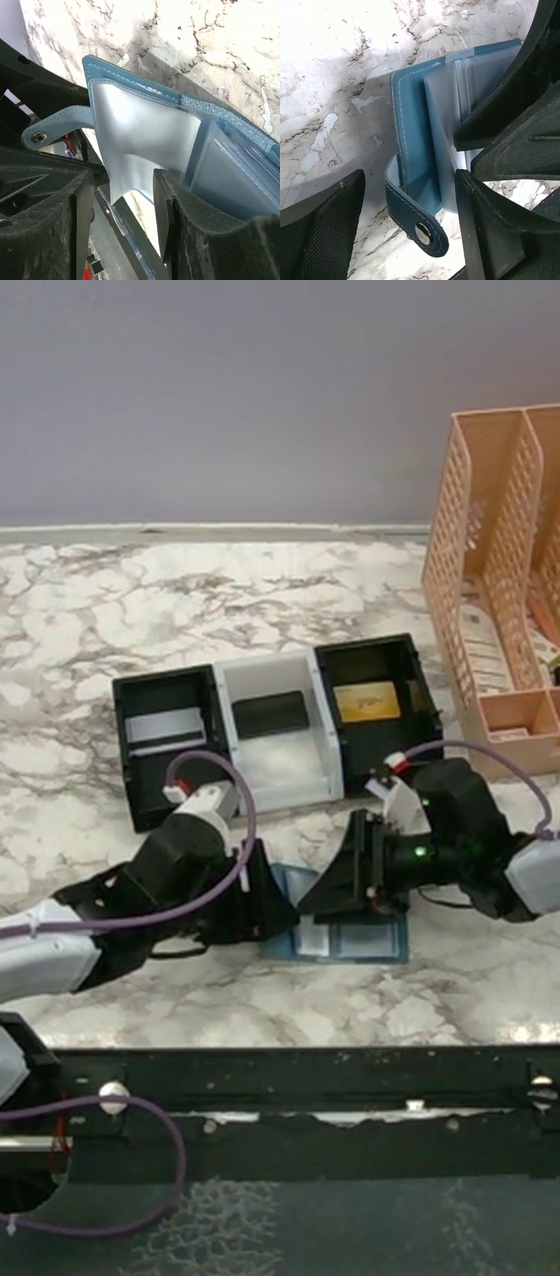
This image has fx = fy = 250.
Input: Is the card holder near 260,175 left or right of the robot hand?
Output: Right
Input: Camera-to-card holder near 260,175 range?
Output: 9 centimetres
